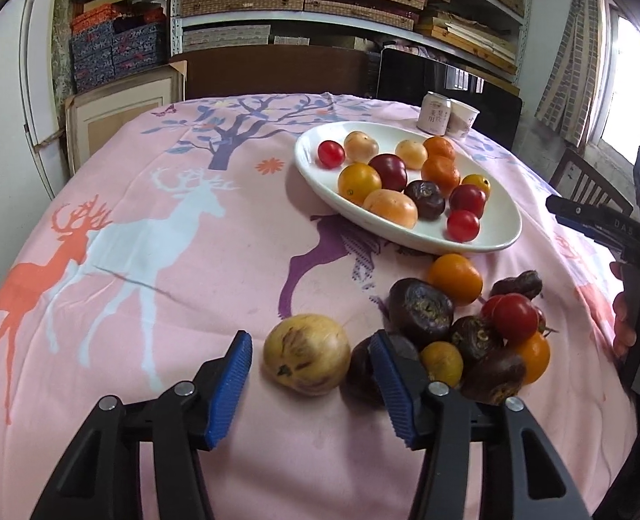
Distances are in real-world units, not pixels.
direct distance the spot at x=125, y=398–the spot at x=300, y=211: 192 millimeters
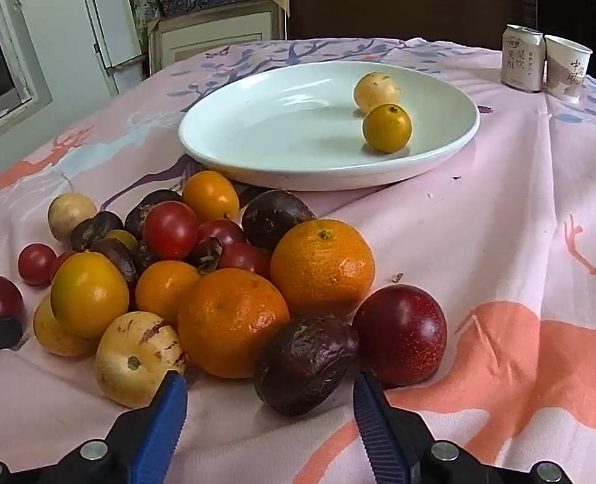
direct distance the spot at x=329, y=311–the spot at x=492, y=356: 74 millimeters
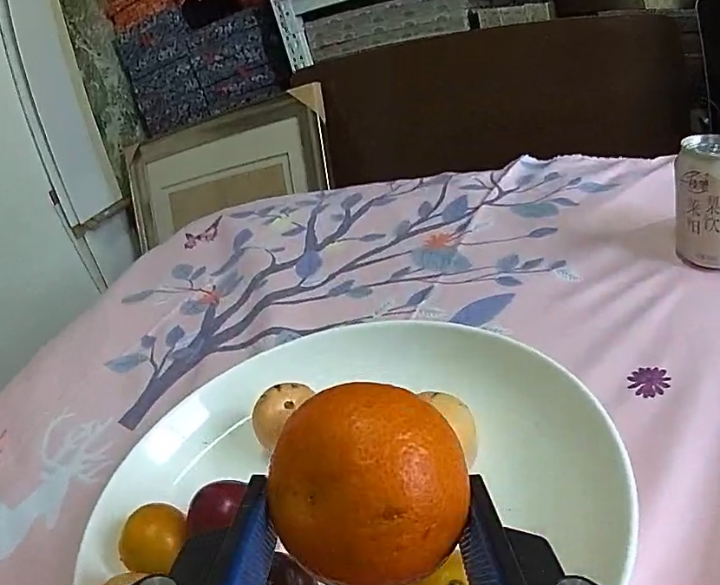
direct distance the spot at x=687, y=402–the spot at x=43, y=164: 1545 millimeters
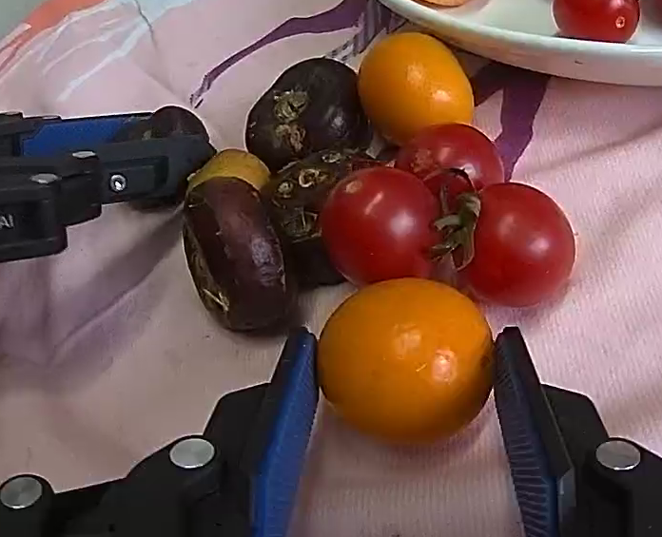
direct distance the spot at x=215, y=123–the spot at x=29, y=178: 112 millimeters
